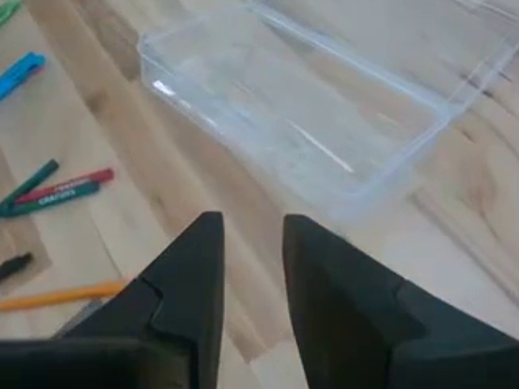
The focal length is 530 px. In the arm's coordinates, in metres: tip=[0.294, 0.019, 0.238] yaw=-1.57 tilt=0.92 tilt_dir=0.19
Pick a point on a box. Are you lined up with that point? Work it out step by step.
Box: at (333, 91)
Spot straight below the gripper: (321, 377)
Offset right in the picture ≈ 0.033 m
Offset up in the picture ≈ 0.212 m
Picture right, in the arm's axes = (cos(yaw), sin(yaw)) = (cos(-1.57), sin(-1.57)) = (0.001, -1.000)
Picture up, in the arm's axes = (-sin(yaw), cos(yaw)) = (1.000, 0.001)
Move = offset right * picture right + offset up * picture up = 0.033 * (0.001, -1.000) + 0.212 * (1.000, 0.001) = (0.212, -0.033) m
New position = tip + move = (0.294, 0.019) + (0.212, -0.033) = (0.506, -0.014) m
Distance to move = sqrt(0.212^2 + (-0.033)^2) = 0.215 m
Lined up (within 0.02 m)? 0.215 >= 0.02, so no
